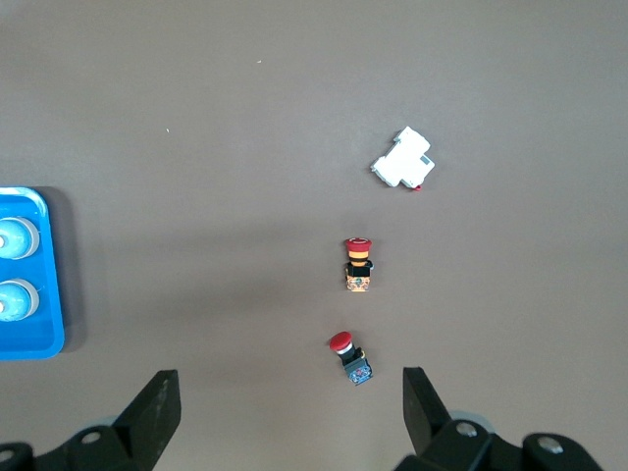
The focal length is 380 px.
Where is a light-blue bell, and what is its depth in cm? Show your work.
Location: (18, 233)
Edge pixels: (19, 218), (19, 258)
Span in pixels = 258 - 218 = 40 px
Physical span ~ 5.9 cm
Distance from the camera = focal length * physical span / span in pixels = 380 * 5.9 / 40 = 56.0 cm
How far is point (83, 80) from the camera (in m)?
0.546
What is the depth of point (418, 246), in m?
0.586
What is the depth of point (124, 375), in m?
0.617
